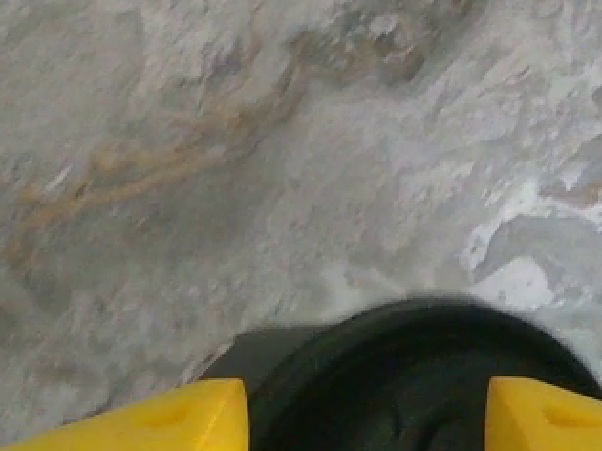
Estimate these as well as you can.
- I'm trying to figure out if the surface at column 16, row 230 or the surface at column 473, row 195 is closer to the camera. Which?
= surface at column 16, row 230
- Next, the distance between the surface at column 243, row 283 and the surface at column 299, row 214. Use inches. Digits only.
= 1.1
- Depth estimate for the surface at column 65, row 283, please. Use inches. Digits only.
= 8.6
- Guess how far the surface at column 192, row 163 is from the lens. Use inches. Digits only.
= 9.1
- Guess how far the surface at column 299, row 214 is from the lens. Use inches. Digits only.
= 9.6
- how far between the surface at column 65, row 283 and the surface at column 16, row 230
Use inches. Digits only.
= 0.8
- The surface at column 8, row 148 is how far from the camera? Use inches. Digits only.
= 8.4
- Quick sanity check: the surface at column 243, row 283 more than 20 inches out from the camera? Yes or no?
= No
